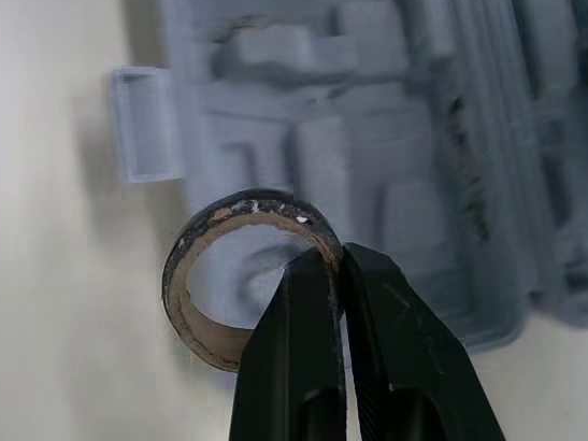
Could you work out the distance between the spot at x=570, y=288 and the tape roll located at x=259, y=208? Use centimetres.
Approx. 14.8 centimetres.
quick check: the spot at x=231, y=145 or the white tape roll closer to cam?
Not visible.
